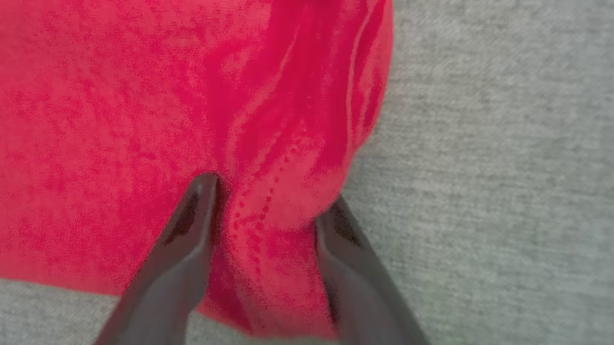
Can you tell if pixel (155, 127) is more than 6 cm away from the camera? Reply YES or NO. YES
Need depth of pixel (473, 203) from the camera. 9.7 cm, roughly.
Under 4 cm from the camera, pixel (134, 251)? Reply YES or NO. NO
camera to pixel (213, 87) distance pls That's 9.9 cm.
Tell me how far it is between pixel (473, 203) and pixel (169, 192). About 7.2 cm apart.
Measure how far pixel (155, 127) and pixel (440, 144) are from each other. Roughly 6.9 cm.
Tell me how far into the scene pixel (440, 144) sits, measured from the camera. 9.5 cm from the camera.
